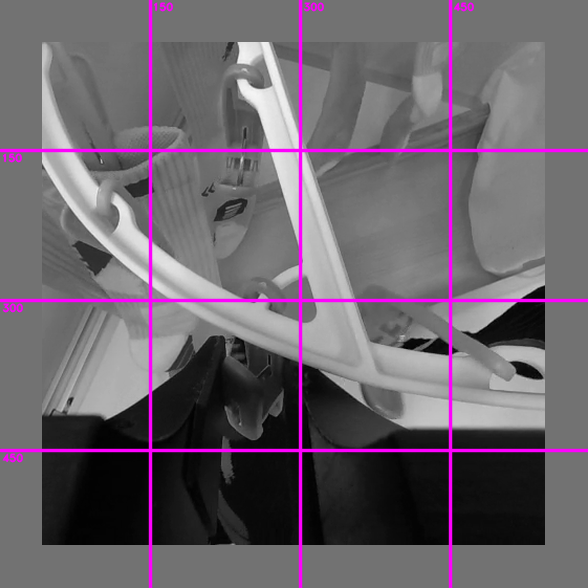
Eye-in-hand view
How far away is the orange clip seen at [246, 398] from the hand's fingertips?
2.8 cm
